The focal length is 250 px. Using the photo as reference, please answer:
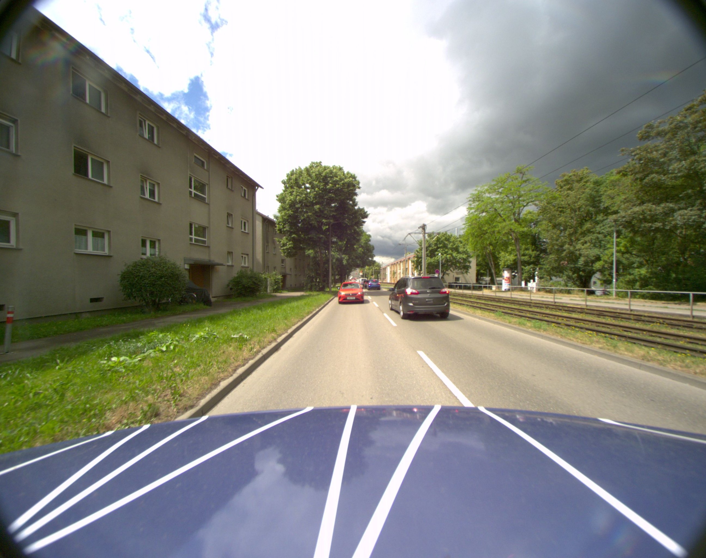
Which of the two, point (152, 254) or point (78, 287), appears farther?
point (152, 254)

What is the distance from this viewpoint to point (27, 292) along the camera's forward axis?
7528 millimetres

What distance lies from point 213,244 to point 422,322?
1393cm

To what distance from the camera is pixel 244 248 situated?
19690mm

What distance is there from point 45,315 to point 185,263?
19.6 ft

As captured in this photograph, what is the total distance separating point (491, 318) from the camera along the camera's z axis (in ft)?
31.5

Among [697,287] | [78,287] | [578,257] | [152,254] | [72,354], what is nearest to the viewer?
[72,354]

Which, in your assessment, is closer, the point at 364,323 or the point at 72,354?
the point at 72,354

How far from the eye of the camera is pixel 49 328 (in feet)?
24.1

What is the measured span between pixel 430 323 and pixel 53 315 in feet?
41.7

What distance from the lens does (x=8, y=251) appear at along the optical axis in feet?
23.8

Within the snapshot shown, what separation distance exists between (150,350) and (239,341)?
163 cm

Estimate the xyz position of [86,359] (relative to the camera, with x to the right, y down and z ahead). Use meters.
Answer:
(-4.78, 1.39, 4.42)

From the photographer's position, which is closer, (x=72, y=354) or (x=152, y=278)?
(x=72, y=354)

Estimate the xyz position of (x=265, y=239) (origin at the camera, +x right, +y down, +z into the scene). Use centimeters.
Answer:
(-1108, -527, 3105)

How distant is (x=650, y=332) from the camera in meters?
7.69

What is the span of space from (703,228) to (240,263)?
28.3 metres

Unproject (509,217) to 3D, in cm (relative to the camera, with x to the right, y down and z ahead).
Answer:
(2046, -840, 3263)

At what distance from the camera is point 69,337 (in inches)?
259

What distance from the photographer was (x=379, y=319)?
1044 centimetres

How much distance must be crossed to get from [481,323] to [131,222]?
1480cm

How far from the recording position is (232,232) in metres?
17.9

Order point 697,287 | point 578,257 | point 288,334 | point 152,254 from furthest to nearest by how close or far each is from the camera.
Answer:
point 578,257 > point 697,287 > point 152,254 > point 288,334
